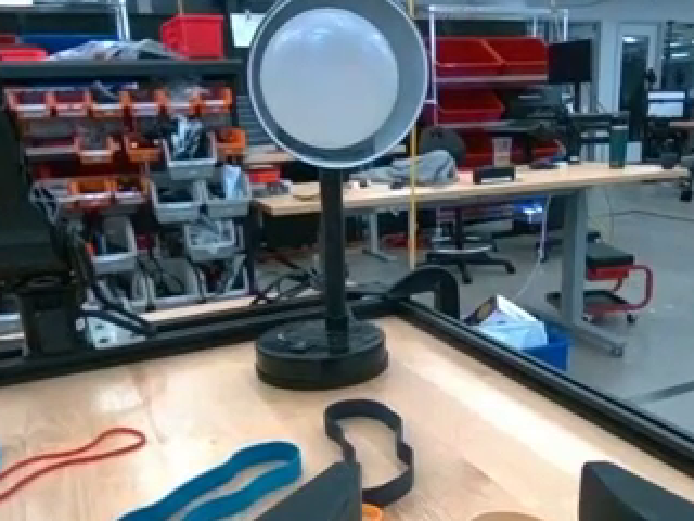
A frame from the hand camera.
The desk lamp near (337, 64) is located 43.0 centimeters from the end effector's fingertips.
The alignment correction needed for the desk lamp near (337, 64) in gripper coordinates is 5.4 centimeters left and 8.0 centimeters up.
